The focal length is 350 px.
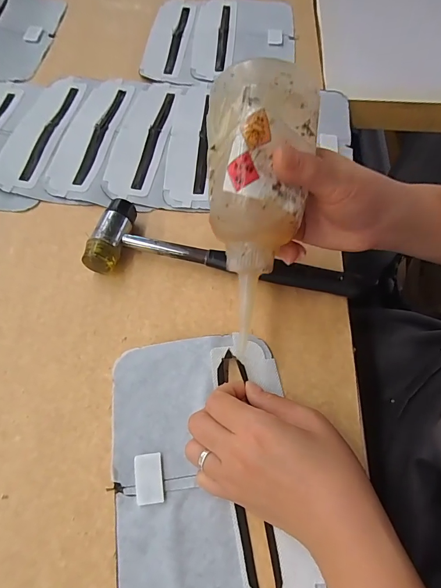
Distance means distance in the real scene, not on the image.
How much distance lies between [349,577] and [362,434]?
0.322ft

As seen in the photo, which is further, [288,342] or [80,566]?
[288,342]

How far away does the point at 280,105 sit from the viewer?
0.21m

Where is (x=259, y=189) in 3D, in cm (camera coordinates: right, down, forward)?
(2.2, -5.7, 20.8)

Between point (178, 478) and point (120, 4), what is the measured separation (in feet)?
2.11

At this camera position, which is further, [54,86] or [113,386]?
[54,86]

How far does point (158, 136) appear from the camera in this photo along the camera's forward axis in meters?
0.41

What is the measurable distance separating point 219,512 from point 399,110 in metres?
0.48

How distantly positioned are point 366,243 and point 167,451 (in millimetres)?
214

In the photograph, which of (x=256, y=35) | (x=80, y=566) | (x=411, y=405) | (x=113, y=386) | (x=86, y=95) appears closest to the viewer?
(x=80, y=566)

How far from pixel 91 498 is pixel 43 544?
1.51 inches

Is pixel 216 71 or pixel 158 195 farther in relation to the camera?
pixel 216 71

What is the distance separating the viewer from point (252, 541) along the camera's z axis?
21.4 centimetres

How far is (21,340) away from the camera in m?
0.29

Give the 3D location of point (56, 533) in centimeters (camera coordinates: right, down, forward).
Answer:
(-11.0, 16.1, 21.4)

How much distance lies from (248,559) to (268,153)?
250 mm

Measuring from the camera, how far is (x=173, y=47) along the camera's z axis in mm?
511

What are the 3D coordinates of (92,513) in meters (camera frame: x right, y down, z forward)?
(-0.088, 0.151, 0.222)

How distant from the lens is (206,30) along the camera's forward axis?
0.51 meters

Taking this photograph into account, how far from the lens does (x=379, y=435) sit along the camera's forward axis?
33.9cm

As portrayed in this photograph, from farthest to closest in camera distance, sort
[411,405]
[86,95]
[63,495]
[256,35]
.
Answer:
[256,35] > [86,95] > [411,405] > [63,495]

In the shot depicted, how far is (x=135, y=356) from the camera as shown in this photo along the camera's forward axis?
0.904 ft

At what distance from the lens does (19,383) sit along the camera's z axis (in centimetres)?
26.9
